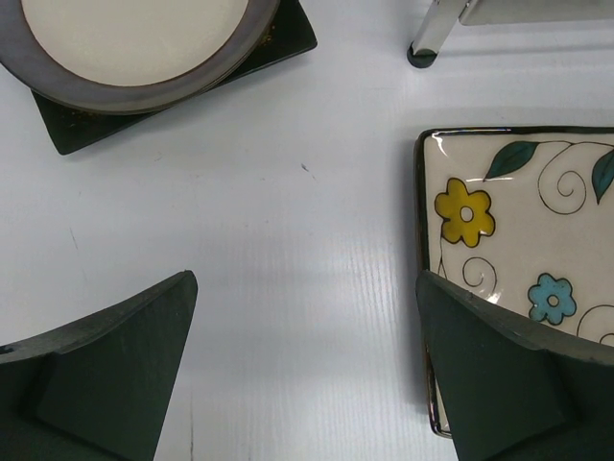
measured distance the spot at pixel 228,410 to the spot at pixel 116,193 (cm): 18
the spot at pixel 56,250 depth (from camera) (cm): 28
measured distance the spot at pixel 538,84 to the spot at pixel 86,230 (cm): 38
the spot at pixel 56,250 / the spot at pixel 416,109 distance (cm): 30
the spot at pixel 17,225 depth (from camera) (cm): 29
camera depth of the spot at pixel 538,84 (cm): 30
